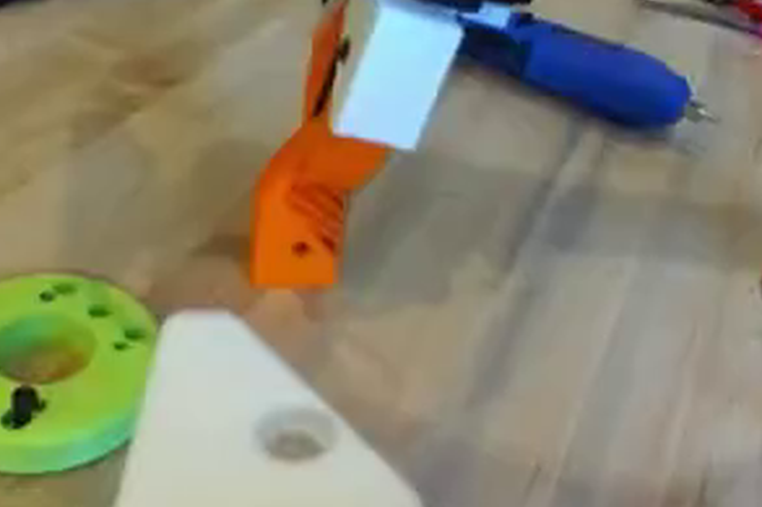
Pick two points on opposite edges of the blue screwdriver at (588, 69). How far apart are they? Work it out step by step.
Physical size ≈ 4.3 cm
Opposite edges: (577, 104), (599, 40)
Apparent size = sqrt((599 - 577)^2 + (104 - 40)^2) = 68 px
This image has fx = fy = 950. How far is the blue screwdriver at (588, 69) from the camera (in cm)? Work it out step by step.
Depth = focal length * physical size / apparent size = 950 * 4.3 / 68 = 60.1 cm
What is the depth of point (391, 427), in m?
0.375
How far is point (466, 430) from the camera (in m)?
0.380
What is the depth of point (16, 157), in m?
0.483
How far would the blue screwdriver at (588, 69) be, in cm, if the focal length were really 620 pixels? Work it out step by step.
Depth = focal length * physical size / apparent size = 620 * 4.3 / 68 = 39.2 cm
